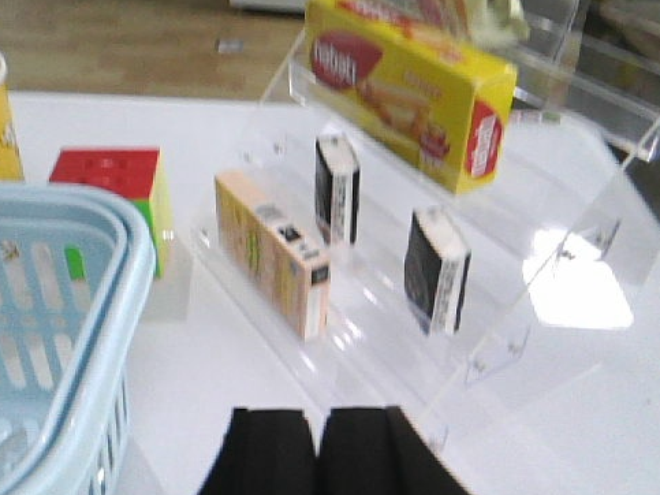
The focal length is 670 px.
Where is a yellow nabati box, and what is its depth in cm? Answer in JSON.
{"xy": [422, 90], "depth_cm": 45.4}
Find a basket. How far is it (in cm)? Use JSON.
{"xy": [10, 289], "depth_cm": 42.0}
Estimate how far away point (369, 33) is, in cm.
48.3
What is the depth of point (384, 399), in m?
0.517
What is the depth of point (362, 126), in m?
0.531
